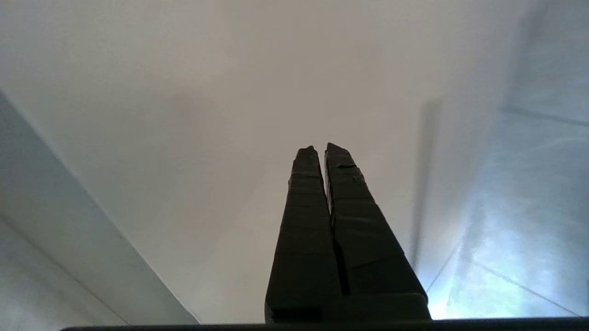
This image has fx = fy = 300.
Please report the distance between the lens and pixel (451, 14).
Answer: 34.1 cm
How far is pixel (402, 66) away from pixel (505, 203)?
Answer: 70.3 cm
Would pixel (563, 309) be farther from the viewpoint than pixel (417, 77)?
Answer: Yes
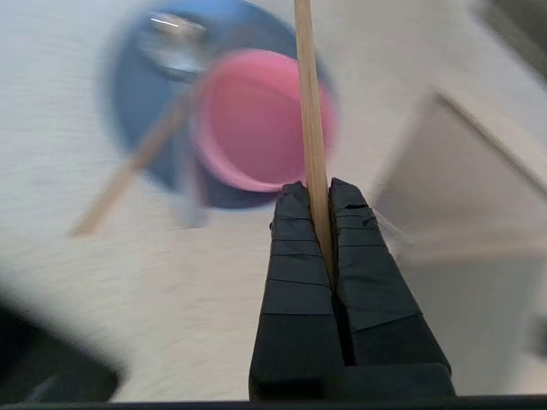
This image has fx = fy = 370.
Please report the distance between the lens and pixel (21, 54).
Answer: 30.0 cm
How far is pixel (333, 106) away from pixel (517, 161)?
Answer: 31.0 cm
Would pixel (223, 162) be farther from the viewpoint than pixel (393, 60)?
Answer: No
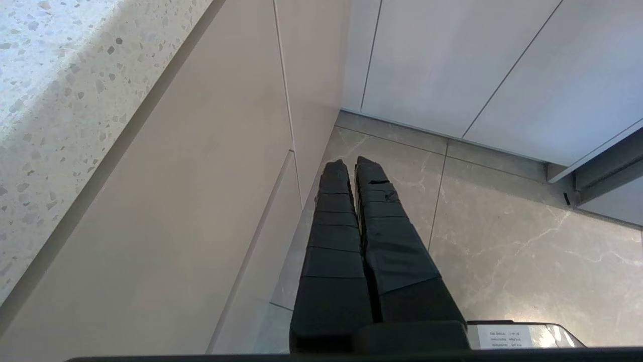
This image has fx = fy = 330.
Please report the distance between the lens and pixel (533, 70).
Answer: 70.6 cm
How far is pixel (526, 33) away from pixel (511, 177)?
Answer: 51.0 cm
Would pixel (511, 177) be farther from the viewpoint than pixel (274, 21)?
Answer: Yes
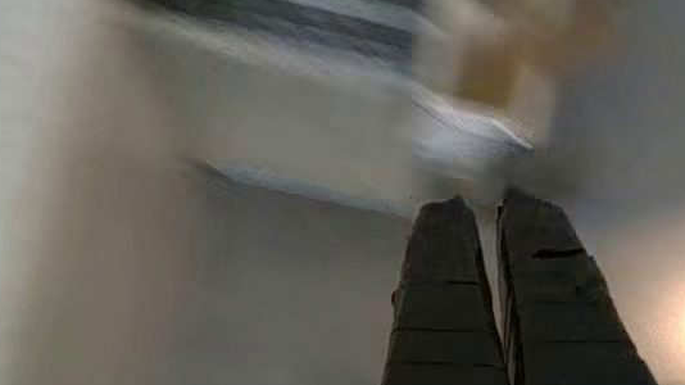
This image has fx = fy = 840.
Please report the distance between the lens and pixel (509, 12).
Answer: 54.8 cm
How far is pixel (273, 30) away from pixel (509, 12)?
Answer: 15.6 cm
